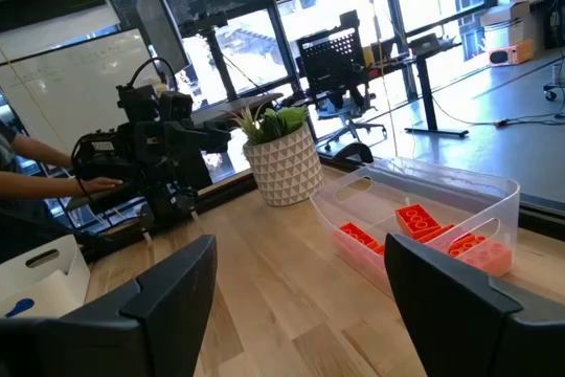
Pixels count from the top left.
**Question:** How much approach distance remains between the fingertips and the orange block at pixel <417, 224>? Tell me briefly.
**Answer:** 261 millimeters.

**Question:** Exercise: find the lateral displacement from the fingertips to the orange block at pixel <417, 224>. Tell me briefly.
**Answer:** Estimate: 161 millimeters to the right.

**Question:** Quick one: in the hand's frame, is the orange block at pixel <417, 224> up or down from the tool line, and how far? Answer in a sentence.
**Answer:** Go 123 millimeters down.

